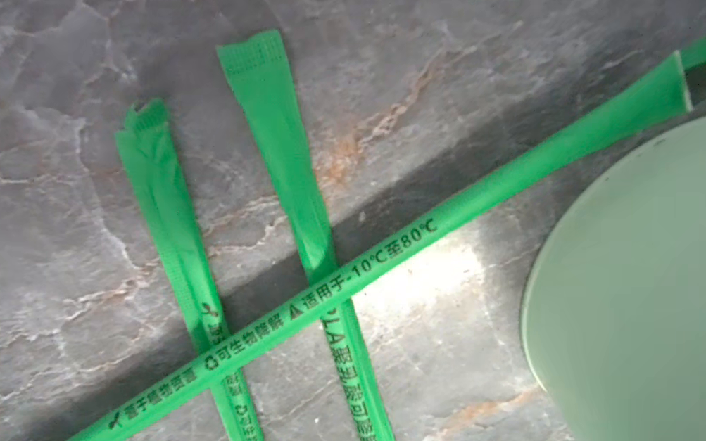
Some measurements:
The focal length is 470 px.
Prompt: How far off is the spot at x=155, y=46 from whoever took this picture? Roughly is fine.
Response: 109 mm

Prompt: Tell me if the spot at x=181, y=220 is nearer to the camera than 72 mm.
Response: no

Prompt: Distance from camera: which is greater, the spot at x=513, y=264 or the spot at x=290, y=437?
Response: the spot at x=290, y=437

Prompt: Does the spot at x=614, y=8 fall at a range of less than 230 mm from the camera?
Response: yes

